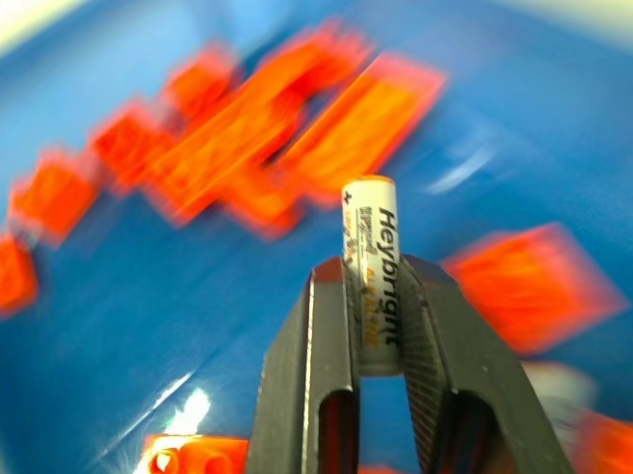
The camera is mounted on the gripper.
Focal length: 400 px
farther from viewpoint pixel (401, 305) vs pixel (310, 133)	pixel (310, 133)
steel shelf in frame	no
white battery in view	yes
